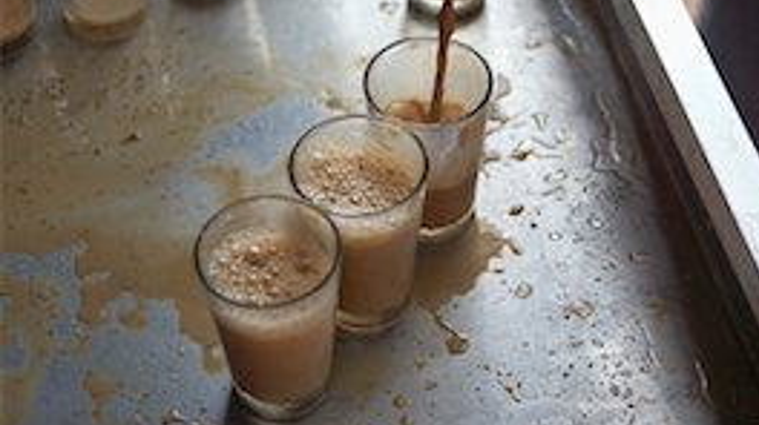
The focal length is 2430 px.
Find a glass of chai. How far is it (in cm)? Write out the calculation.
Location: (274, 300)
Endpoints: (260, 196), (288, 417)
Apparent span = sqrt((288 - 260)^2 + (417 - 196)^2) = 223 px
True span ≈ 9.4 cm
Distance = focal length * true span / apparent span = 2430 * 9.4 / 223 = 102.4 cm
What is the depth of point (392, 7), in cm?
122.8
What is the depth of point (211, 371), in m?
1.045
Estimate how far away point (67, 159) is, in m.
1.140
